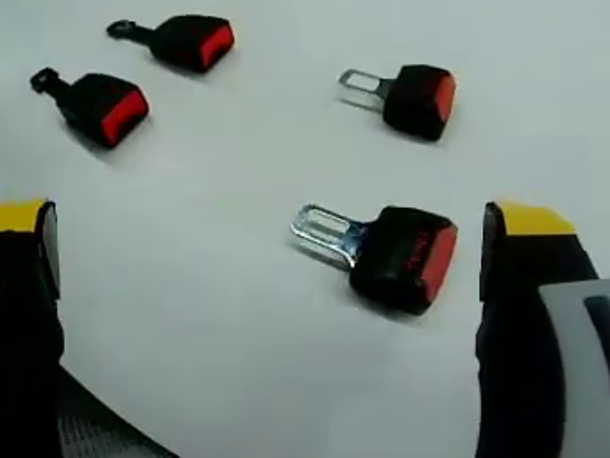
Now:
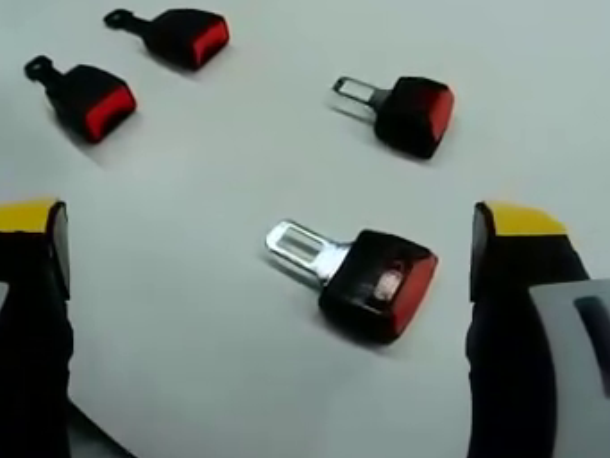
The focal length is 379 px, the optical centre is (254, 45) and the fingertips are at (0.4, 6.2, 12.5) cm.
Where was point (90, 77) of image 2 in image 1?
[101, 85]
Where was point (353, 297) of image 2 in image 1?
[383, 271]
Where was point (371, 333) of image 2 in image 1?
[402, 304]
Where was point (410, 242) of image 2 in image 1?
[431, 214]
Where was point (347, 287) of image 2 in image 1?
[376, 262]
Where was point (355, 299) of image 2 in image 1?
[384, 273]
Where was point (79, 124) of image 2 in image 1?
[94, 130]
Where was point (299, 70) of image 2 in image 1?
[305, 67]
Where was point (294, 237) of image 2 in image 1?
[318, 221]
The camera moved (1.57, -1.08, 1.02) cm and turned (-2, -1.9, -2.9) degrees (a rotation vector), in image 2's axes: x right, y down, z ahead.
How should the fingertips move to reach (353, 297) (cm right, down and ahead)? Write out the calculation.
Match in image 1: (383, 271)
Lens distortion: too large to triangulate
Estimated depth ≈ 14.3 cm
Right of the camera ≈ 4.6 cm
Down from the camera ≈ 11.7 cm
From the fingertips = (right, down, depth) - fingertips = (4.6, 11.7, 14.3) - (0.4, 6.2, 12.5) = (4.2, 5.5, 1.8) cm
Is that point where the fingertips would close? no
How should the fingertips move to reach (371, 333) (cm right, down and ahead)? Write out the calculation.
Match in image 1: (402, 304)
Lens distortion: too large to triangulate
Estimated depth ≈ 13.7 cm
Right of the camera ≈ 5.6 cm
Down from the camera ≈ 13.9 cm
From the fingertips = (right, down, depth) - fingertips = (5.6, 13.9, 13.7) - (0.4, 6.2, 12.5) = (5.2, 7.7, 1.2) cm
Is that point where the fingertips would close? no
